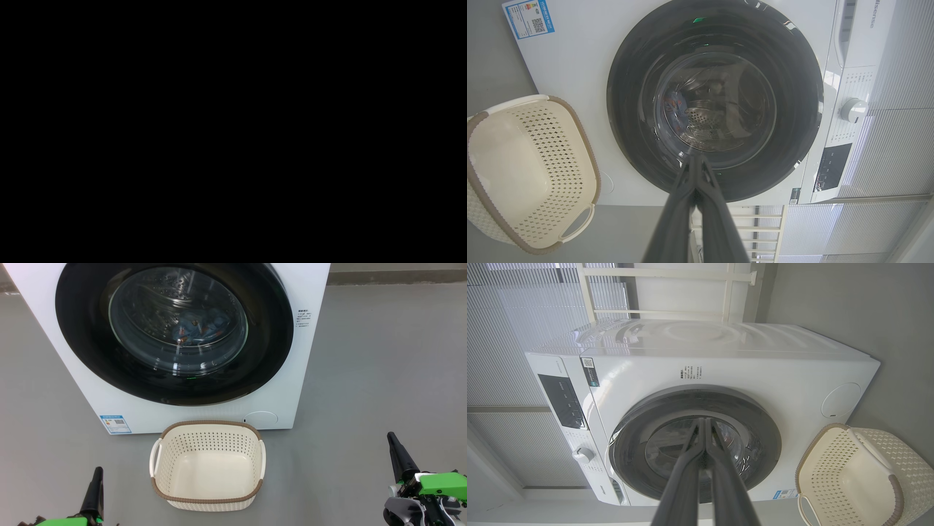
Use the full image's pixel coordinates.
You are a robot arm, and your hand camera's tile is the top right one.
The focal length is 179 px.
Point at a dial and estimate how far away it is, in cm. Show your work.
Pixel: (853, 109)
Edge pixels: (849, 121), (858, 98)
Size in pixels = √((858 - 849)² + (121 - 98)²) = 25 px
True size ≈ 5.4 cm
Depth = focal length · true size / size in pixels = 179 · 5.4 / 25 = 38.7 cm
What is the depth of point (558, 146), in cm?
45.3
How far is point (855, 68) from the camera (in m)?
0.37
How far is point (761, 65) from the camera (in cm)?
37.6
